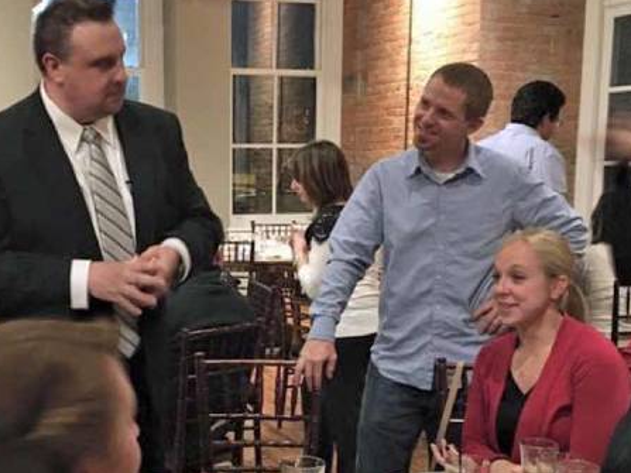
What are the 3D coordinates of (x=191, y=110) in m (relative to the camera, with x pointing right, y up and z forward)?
(-0.88, 0.90, 6.29)

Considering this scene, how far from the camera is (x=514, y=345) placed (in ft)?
6.66

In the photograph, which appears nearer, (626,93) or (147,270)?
(147,270)

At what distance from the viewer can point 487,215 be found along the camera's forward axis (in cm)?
224

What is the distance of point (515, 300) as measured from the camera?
2.03m

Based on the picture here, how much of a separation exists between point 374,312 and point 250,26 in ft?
15.8

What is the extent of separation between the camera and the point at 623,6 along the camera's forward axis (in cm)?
549

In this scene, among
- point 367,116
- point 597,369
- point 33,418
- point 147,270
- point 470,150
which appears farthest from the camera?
point 367,116

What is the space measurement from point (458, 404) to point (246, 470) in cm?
57

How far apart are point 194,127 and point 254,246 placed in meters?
1.10

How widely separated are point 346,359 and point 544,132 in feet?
6.67

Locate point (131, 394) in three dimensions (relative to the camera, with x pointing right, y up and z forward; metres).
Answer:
(-0.22, -0.19, 1.05)

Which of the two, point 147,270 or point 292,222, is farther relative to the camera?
point 292,222

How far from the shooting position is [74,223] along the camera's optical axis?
1.53 metres

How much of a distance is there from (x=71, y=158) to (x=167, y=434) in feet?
4.44

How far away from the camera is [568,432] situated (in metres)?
1.88

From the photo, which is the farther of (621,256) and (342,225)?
(342,225)

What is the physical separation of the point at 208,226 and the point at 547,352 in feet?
2.64

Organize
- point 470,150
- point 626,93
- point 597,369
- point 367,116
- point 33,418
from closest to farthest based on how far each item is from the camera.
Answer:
1. point 33,418
2. point 597,369
3. point 470,150
4. point 626,93
5. point 367,116

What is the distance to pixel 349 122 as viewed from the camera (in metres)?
7.37

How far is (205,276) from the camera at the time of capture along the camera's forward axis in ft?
9.63

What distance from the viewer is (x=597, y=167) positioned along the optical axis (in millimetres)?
5578

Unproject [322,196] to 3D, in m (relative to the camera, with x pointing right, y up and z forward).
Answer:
(0.02, 0.14, 3.18)
